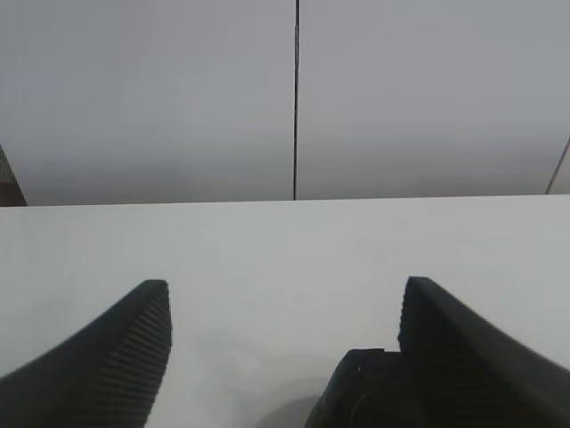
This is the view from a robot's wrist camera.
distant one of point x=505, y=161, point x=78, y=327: point x=505, y=161
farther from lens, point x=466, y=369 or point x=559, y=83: point x=559, y=83
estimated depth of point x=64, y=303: 18.0 in
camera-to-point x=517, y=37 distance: 21.7 in
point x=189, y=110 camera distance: 23.6 in
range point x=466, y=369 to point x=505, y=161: 25.8 in
